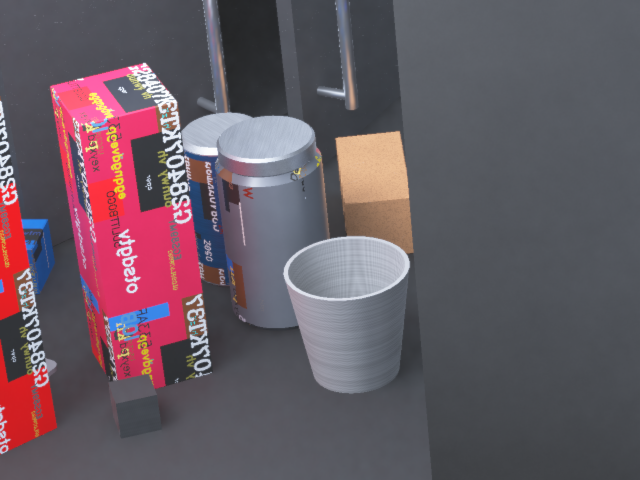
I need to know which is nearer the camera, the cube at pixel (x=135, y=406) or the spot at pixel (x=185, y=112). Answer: the cube at pixel (x=135, y=406)
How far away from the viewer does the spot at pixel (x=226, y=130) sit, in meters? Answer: 1.80 m
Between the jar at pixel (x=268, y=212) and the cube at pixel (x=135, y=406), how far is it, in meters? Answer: 0.17 m
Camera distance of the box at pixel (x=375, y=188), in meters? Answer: 1.90 m
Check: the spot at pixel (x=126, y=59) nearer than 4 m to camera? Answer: yes
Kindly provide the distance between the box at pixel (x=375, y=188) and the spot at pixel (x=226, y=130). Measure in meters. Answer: 0.16 m
